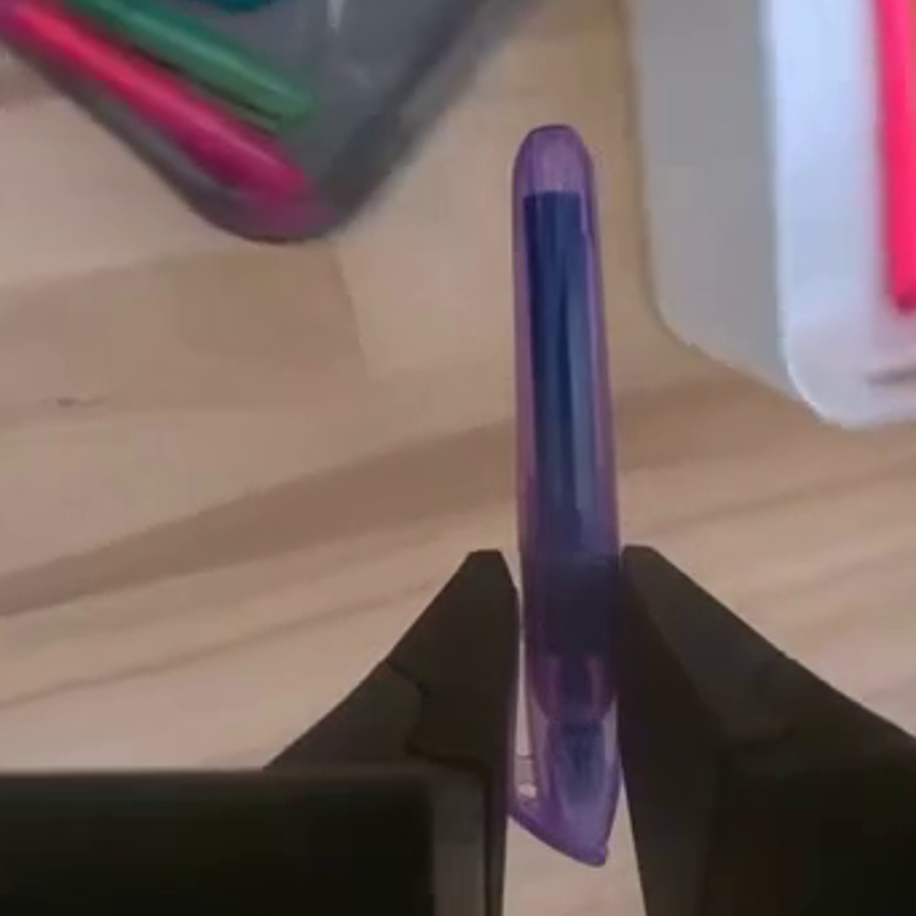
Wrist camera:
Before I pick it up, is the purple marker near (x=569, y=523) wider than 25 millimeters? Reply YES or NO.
NO

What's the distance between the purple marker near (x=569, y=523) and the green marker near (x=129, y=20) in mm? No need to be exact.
~193 millimeters

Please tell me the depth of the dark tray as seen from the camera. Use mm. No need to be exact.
~243 millimeters

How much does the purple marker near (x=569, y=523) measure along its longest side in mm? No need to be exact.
~91 millimeters

